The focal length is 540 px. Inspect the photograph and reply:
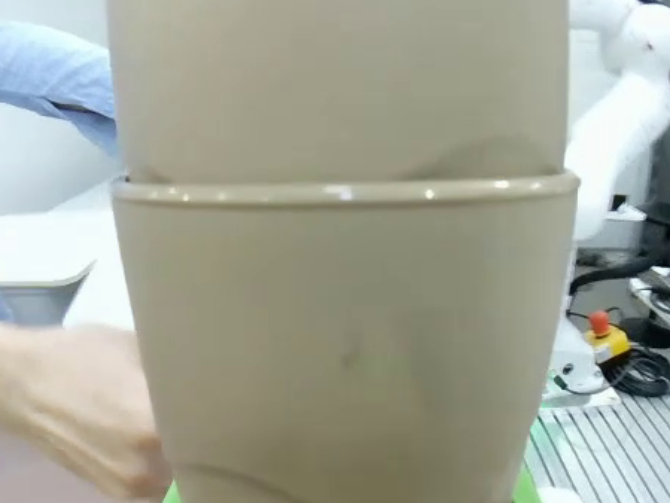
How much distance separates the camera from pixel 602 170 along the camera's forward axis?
72.1 cm

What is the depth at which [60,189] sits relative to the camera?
2380 mm

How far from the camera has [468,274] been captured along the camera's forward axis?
0.06 meters

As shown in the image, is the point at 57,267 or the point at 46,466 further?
the point at 57,267

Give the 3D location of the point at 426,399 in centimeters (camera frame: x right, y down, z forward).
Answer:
(1.2, 1.9, 6.7)

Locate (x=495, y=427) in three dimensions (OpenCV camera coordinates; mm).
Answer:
(24, 26, 75)

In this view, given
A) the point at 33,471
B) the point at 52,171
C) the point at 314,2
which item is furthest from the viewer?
the point at 52,171

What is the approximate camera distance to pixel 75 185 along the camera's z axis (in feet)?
8.35

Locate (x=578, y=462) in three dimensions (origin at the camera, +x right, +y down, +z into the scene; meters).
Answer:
(0.377, 0.312, 0.723)

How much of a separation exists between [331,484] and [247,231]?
0.04m

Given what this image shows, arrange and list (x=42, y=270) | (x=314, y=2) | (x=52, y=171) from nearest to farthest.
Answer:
(x=314, y=2), (x=42, y=270), (x=52, y=171)

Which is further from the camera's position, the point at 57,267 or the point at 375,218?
the point at 57,267

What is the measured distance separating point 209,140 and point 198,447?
0.144 feet

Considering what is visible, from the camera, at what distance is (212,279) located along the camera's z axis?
0.06 meters

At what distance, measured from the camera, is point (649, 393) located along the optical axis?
877 mm

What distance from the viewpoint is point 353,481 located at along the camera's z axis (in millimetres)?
69

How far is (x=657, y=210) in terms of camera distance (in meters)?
2.61

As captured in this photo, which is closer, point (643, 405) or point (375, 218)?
point (375, 218)

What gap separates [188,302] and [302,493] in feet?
0.10

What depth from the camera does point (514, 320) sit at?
0.226 feet

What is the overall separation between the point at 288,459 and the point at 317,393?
12 mm

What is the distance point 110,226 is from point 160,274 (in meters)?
1.48

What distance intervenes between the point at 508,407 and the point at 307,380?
32mm
